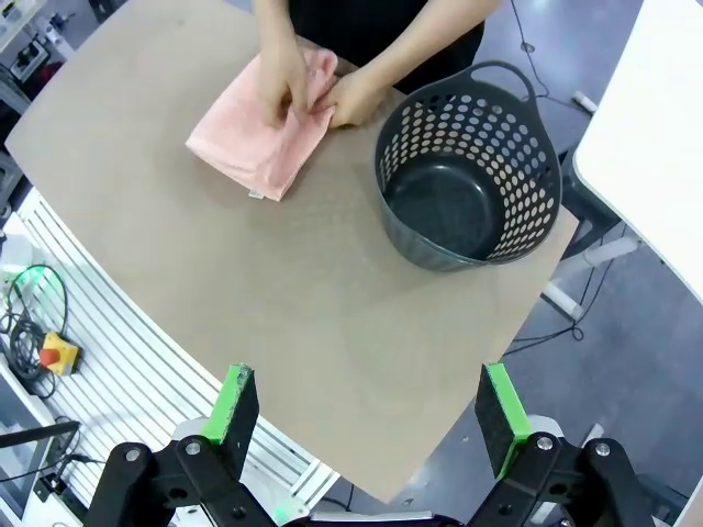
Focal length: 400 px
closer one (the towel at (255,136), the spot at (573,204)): the towel at (255,136)
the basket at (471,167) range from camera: 64.2 cm
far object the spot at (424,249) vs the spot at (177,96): the spot at (177,96)
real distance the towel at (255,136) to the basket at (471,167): 36.4 cm
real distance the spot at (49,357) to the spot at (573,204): 158.4 cm
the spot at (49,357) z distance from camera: 65.3 cm
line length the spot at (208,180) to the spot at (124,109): 29.0 cm
